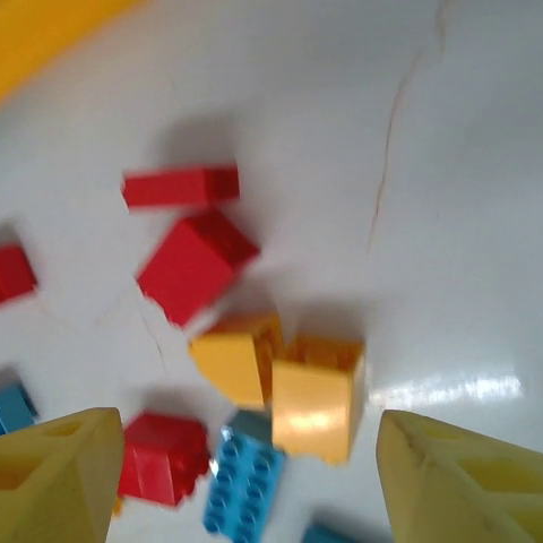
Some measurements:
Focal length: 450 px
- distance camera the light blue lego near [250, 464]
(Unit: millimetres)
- 204 mm
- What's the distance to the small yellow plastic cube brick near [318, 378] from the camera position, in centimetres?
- 16.9 cm
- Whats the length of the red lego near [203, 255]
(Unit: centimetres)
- 4.7 cm
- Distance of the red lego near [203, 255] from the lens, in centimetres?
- 17.7 cm
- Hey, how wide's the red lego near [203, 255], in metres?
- 0.032 m
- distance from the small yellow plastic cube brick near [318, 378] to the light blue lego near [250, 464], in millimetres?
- 65 mm
